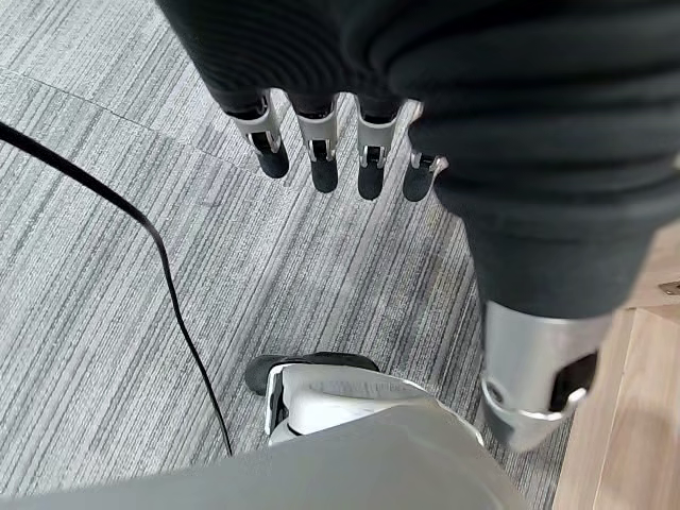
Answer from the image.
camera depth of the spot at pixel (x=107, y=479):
0.42 meters.
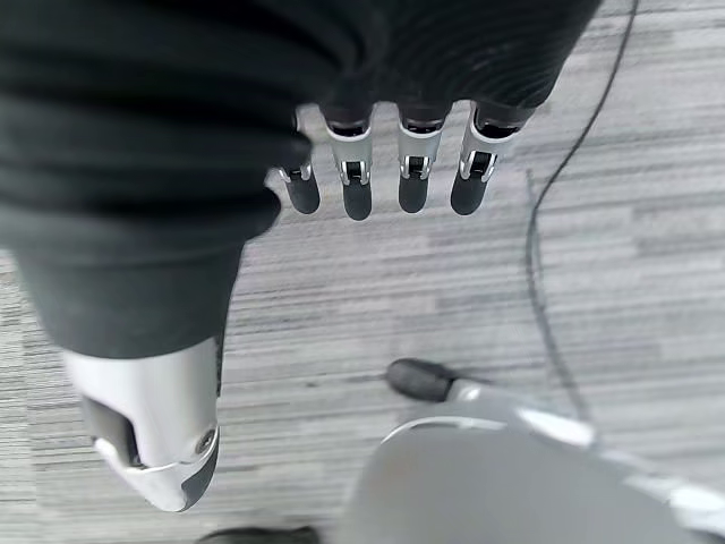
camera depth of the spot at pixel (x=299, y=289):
0.62 meters.
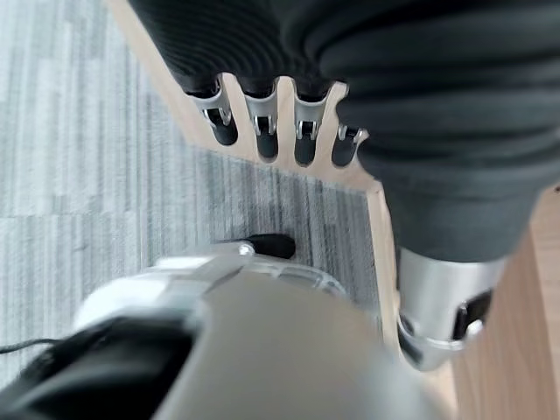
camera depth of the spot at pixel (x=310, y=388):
0.13 meters.
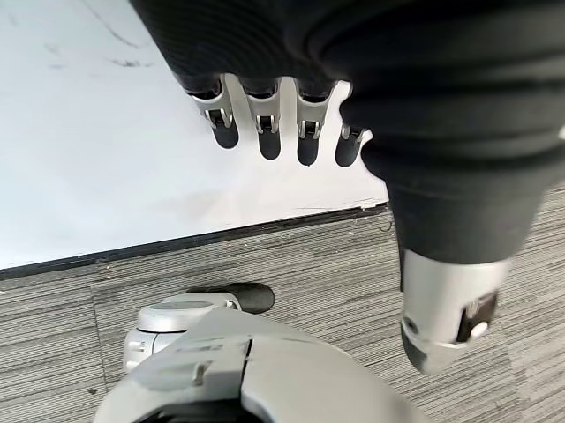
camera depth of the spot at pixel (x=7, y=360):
0.47 meters.
